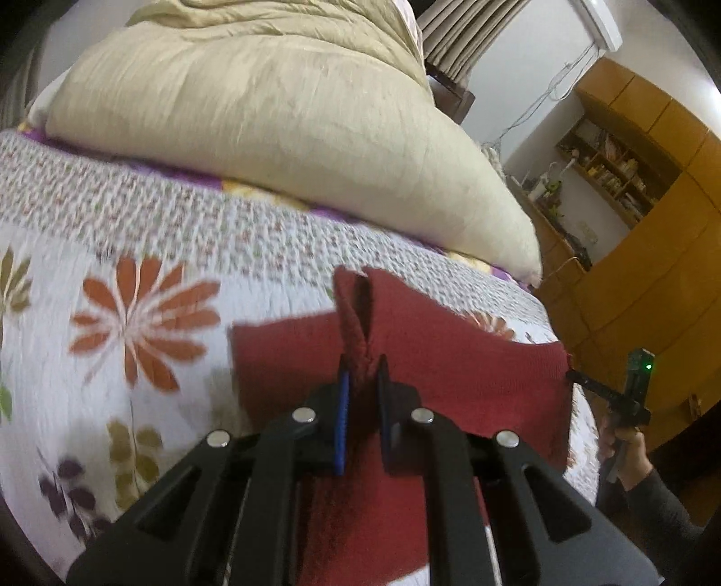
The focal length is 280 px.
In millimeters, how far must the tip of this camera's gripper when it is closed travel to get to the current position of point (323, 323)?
212

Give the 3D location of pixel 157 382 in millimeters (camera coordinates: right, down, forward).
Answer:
(-181, 76, 184)

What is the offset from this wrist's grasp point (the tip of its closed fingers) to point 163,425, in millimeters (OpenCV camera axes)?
(-165, 71, 34)

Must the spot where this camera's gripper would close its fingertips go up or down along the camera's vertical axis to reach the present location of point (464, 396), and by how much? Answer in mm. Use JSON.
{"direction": "down", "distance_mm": 62}

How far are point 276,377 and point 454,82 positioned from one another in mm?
1918

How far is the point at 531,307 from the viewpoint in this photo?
0.82m

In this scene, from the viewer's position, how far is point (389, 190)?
51.0 cm

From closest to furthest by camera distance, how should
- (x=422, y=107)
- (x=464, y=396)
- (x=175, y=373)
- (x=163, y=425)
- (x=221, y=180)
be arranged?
(x=163, y=425) → (x=175, y=373) → (x=464, y=396) → (x=221, y=180) → (x=422, y=107)

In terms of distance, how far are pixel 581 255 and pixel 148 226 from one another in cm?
214.5

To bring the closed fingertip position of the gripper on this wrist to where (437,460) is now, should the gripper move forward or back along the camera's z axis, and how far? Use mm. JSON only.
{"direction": "back", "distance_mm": 72}

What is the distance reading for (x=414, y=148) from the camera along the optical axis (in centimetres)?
46.7

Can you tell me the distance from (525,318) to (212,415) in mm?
803

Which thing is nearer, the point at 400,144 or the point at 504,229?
the point at 400,144

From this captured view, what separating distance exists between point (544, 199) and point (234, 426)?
2.80 m

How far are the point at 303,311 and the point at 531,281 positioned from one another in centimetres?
99.4

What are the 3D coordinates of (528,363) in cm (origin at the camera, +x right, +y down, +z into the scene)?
(22.1, 8.9, 31.4)

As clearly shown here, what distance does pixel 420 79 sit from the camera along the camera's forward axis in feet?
2.15

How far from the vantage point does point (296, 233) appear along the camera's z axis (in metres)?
0.42

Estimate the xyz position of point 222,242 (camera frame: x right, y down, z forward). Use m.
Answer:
(-0.187, -0.071, 0.327)

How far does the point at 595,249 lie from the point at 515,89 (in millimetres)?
1474

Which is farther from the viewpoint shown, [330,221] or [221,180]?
[330,221]

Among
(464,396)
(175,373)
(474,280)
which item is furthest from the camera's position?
(474,280)

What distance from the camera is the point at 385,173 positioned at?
476 millimetres

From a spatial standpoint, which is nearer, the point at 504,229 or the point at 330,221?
the point at 330,221

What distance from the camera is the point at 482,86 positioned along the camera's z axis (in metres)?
1.40

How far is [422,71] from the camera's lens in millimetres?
655

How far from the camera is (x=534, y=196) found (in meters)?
1.81
